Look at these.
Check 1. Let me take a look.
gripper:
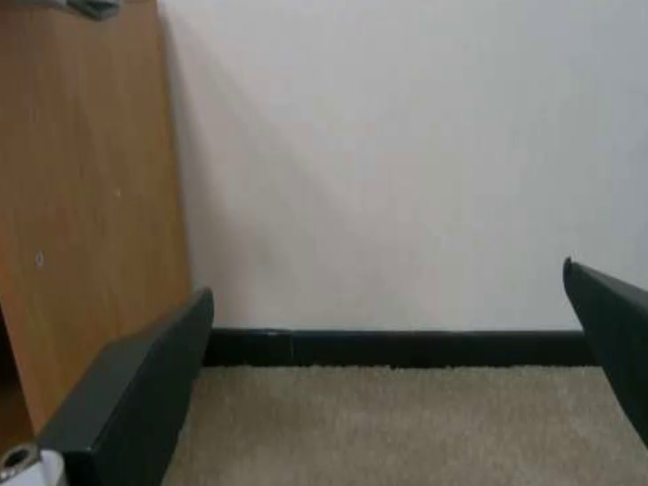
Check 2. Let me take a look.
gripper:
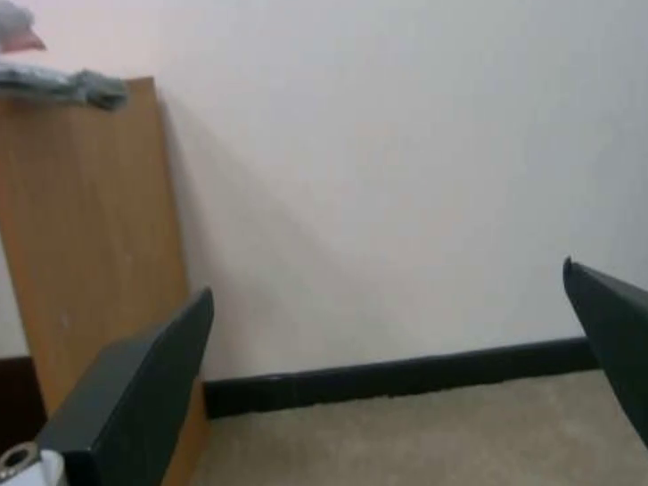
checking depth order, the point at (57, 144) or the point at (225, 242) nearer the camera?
The point at (57, 144)
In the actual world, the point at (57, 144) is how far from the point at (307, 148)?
33.2 cm
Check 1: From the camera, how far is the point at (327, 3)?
56.0 cm
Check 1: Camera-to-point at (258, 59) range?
58.9 cm
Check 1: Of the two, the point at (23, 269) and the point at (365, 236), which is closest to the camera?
The point at (23, 269)
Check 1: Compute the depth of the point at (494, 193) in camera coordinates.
61.5 cm
